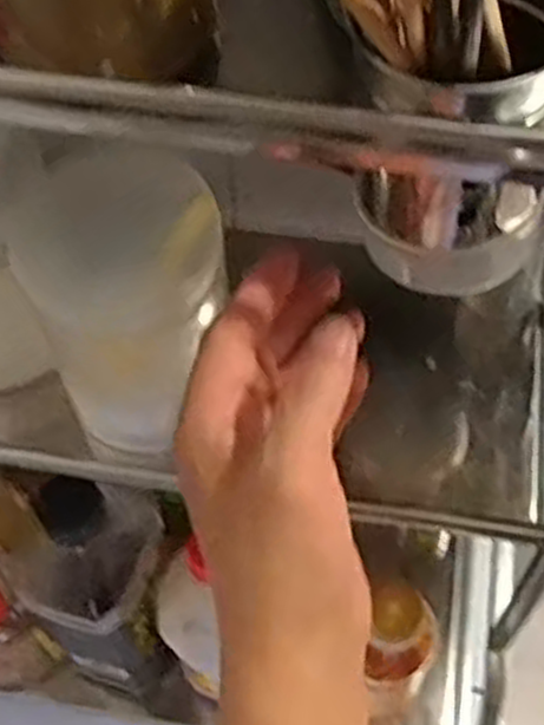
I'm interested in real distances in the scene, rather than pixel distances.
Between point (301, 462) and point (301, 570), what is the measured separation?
3.5 cm

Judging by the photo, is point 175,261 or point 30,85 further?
point 175,261

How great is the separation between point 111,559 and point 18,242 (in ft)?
0.762

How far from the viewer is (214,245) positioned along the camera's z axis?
1.248ft

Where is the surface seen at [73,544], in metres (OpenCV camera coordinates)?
(-0.109, 0.100, 0.529)

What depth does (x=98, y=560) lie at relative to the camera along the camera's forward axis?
53.9 cm

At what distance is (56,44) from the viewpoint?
0.304 meters

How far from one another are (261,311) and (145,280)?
2.09 inches

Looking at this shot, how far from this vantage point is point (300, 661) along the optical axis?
12.00 inches

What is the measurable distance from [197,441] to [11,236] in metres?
0.114

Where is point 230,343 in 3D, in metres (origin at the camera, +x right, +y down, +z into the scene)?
(-0.015, -0.008, 0.354)

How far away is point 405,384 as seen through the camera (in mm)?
586

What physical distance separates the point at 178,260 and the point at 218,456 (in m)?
0.093

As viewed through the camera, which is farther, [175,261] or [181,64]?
[175,261]

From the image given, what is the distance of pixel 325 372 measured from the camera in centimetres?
32.6

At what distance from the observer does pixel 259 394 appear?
36.5 centimetres

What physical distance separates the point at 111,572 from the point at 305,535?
10.30 inches

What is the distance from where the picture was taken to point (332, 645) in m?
0.311

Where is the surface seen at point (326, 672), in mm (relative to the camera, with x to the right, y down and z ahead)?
(18, 99, 309)

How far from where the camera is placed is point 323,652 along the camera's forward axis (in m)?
0.310
